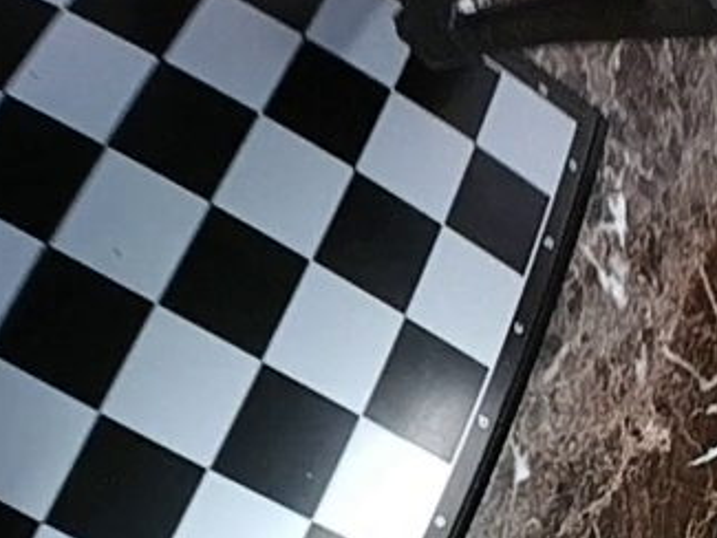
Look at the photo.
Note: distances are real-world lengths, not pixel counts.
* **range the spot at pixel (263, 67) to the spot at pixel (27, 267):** 90 millimetres
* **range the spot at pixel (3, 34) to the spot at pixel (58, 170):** 45 millimetres
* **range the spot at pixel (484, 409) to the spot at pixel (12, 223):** 142 millimetres
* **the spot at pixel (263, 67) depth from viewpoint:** 216 millimetres
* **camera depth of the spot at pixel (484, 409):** 220 millimetres
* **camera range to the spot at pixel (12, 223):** 179 millimetres
